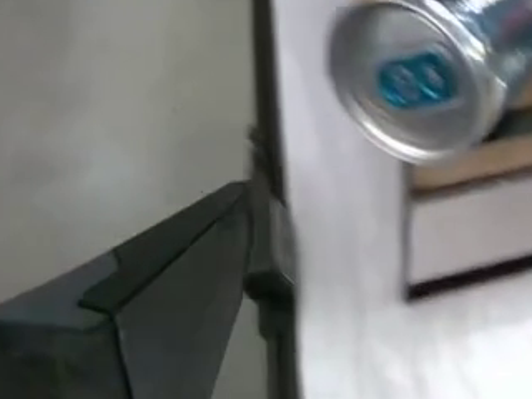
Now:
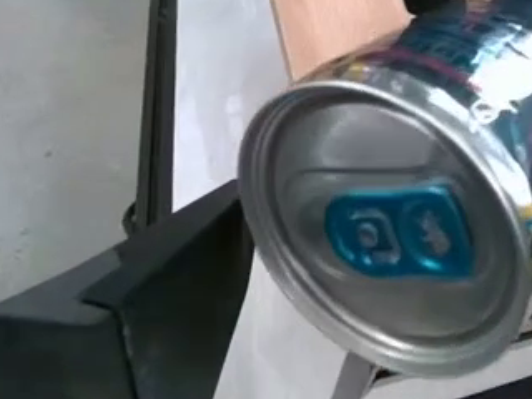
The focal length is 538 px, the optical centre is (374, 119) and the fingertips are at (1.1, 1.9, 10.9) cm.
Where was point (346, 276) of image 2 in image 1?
[390, 114]
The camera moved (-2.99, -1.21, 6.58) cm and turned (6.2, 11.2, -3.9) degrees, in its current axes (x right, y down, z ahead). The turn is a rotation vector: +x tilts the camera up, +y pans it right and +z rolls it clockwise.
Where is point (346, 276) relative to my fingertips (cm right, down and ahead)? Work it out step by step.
In image 1: (390, 114)
Lens distortion: small
Corrected for the turn = (390, 114) rotated by (-6.2, -11.2, 3.9) degrees = (282, 170)
Disparity in y = 170 - 276 = -106 px
Pixels from centre = 170 - 119 = 51 px
Depth = (focal length * move down - pixels from centre * move ahead) / disparity = (538 * (-1.21) - 51 * 6.58) / (-106) = (-650.98 - 335.58) / (-106) = -986.56 / (-106) = 9.3 cm
Right of the camera = (x - centre x) * depth / focal length = (346 - 374) * 9.3 / 538 = -0.5 cm
Down from the camera = (y - centre y) * depth / focal length = (276 - 119) * 9.3 / 538 = 2.7 cm
Offset = (right, down, depth) - fingertips = (-0.5, 2.7, 9.3) - (1.1, 1.9, 10.9) = (-1.6, 0.8, -1.6) cm
Would closing now pinch that exact spot? yes
